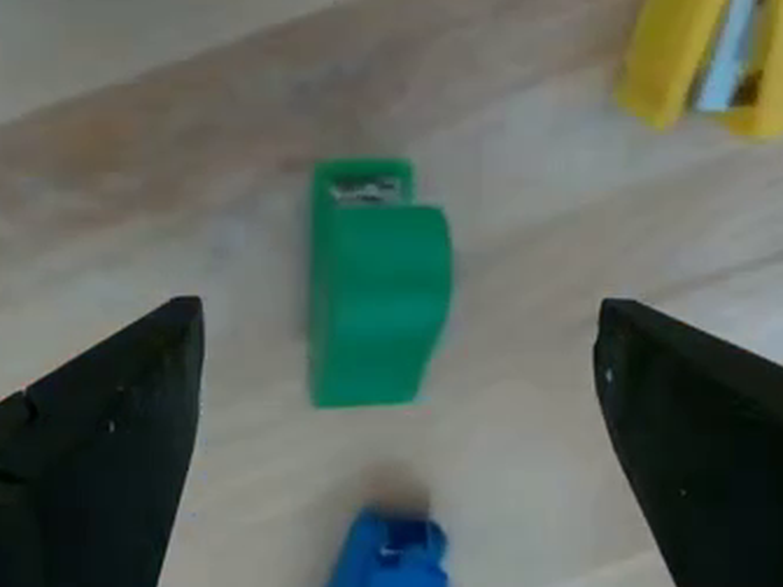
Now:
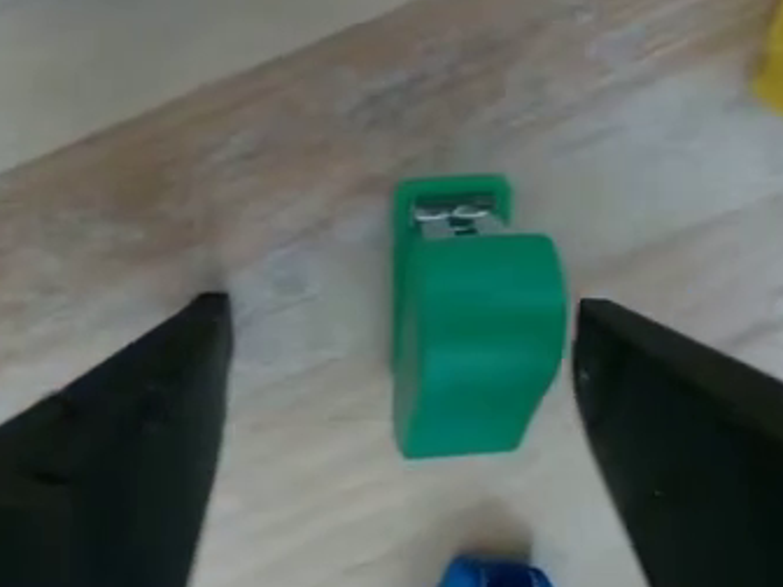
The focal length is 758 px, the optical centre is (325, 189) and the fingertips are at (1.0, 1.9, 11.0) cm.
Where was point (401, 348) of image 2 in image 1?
[315, 305]
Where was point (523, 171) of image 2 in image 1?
[423, 155]
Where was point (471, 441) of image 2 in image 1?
[374, 392]
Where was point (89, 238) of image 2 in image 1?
[38, 204]
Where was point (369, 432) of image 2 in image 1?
[285, 382]
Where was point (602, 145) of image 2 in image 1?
[489, 137]
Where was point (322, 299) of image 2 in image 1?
[249, 262]
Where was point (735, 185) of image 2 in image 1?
[598, 175]
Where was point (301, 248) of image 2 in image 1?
[231, 217]
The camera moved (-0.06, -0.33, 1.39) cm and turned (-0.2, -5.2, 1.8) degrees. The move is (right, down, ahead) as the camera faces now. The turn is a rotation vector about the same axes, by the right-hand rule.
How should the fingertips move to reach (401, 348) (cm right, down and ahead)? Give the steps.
In image 1: (315, 305)
Lens distortion: small
Corrected for the turn = (315, 305) rotated by (0.2, 5.2, -1.8) degrees = (388, 302)
Shift in y = 302 - 348 = -46 px
Pixels from centre = 302 - 189 = 113 px
Depth = (focal length · move down - pixels from centre · move ahead) / shift = (758 · (-0.33) - 113 · 1.39) / (-46) = (-250.14 - 157.07) / (-46) = -407.21 / (-46) = 8.9 cm
Right of the camera = (x - centre x) · depth / focal length = (401 - 325) · 8.9 / 758 = 0.9 cm
Down from the camera = (y - centre y) · depth / focal length = (348 - 189) · 8.9 / 758 = 1.9 cm
Offset = (right, down, depth) - fingertips = (0.9, 1.9, 8.9) - (1.0, 1.9, 11.0) = (-0.1, 0.0, -2.1) cm
Would the fingertips close on that exact spot? yes
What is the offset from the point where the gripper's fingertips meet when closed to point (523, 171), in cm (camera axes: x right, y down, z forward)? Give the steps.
In image 1: (423, 155)
Lens distortion: small
Corrected for the turn = (423, 155) rotated by (0.2, 5.2, -1.8) degrees = (493, 148)
Shift in x = 493 - 523 = -30 px
Pixels from centre = 493 - 325 = 168 px
Depth = (focal length · move right - pixels from centre · move ahead) / shift = (758 · (-0.06) - 168 · 1.39) / (-30) = (-45.48 - 233.52) / (-30) = -279 / (-30) = 9.3 cm
Right of the camera = (x - centre x) · depth / focal length = (523 - 325) · 9.3 / 758 = 2.4 cm
Down from the camera = (y - centre y) · depth / focal length = (171 - 189) · 9.3 / 758 = -0.2 cm
Offset = (right, down, depth) - fingertips = (2.4, -0.2, 9.3) - (1.0, 1.9, 11.0) = (1.4, -2.1, -1.7) cm
Would the fingertips close on that exact spot? no
